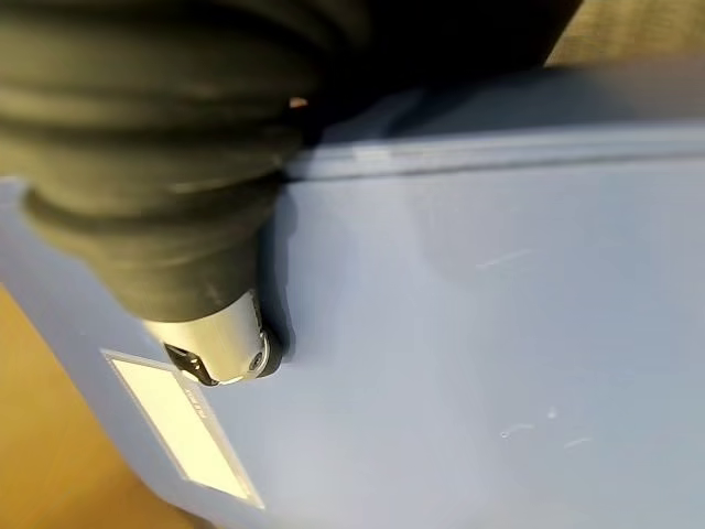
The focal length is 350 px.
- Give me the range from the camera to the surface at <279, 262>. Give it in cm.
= 9.8
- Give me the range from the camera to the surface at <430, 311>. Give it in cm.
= 8.8
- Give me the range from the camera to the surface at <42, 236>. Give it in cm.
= 9.1
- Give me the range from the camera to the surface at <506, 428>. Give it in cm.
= 9.6
